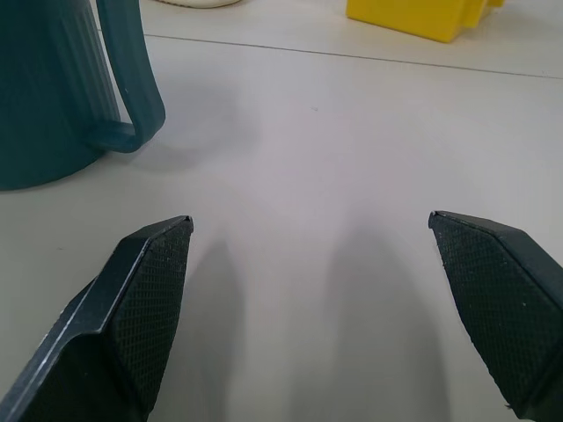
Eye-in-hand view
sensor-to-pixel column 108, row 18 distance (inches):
4.2
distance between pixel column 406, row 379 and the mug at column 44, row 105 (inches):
5.7
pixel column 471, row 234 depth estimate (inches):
3.2
